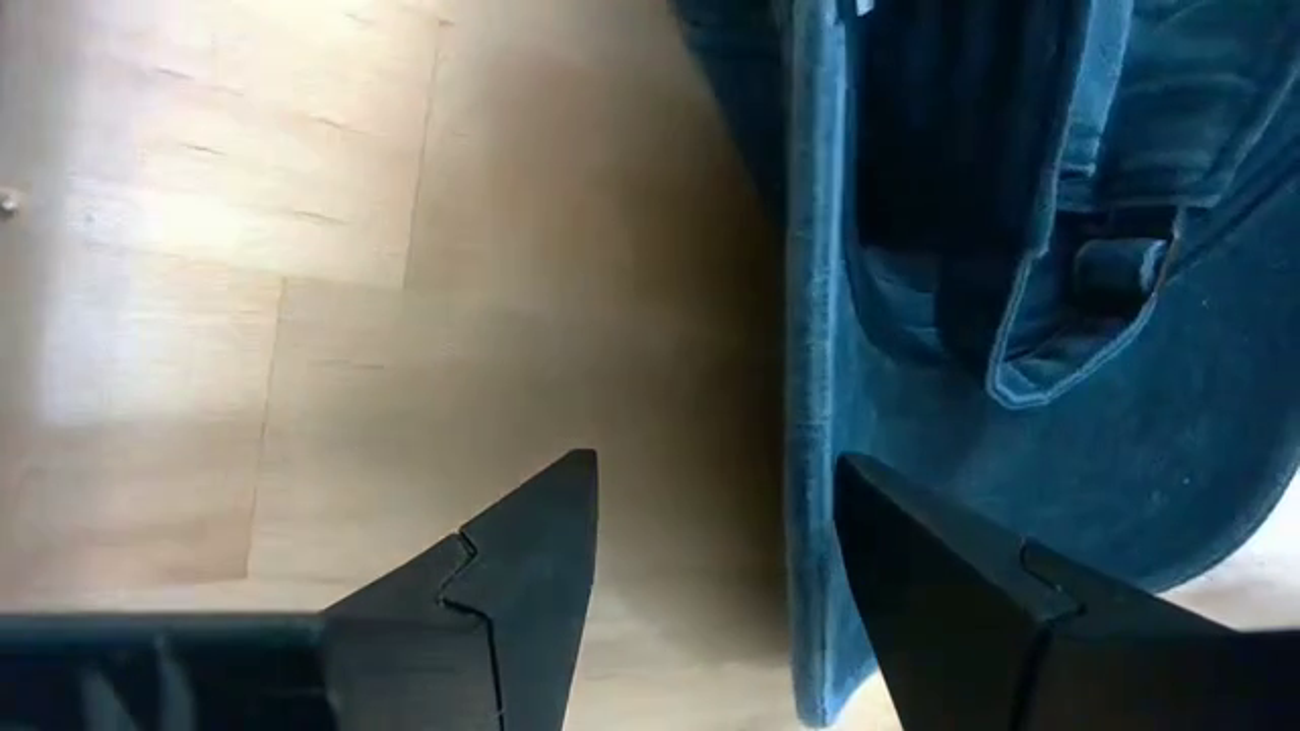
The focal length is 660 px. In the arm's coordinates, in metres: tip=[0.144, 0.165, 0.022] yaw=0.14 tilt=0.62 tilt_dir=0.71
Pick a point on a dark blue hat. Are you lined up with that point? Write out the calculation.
Dark blue hat: pixel (809, 407)
Where the gripper would land if lowered straight down: (668, 472)
Error right in the image ≈ -0.006 m (as if seen from straight overhead; perspective puts the point's pixel right of the landing spot)
Error up in the image ≈ 0.016 m
Image right, in the arm's axes = (cos(yaw), sin(yaw)) = (cos(0.14), sin(0.14)) = (0.990, 0.140)
Image up, in the arm's axes = (-sin(yaw), cos(yaw)) = (-0.140, 0.990)
Move = error right * image right + error up * image up = -0.006 * (0.990, 0.140) + 0.016 * (-0.140, 0.990) = (-0.008, 0.015) m
Goal = tip + move = (0.144, 0.165) + (-0.008, 0.015) = (0.136, 0.180) m
Distance to move = sqrt((-0.008)^2 + 0.015^2) = 0.017 m
Lined up (within 0.02 m)? 0.017 < 0.02, so yes
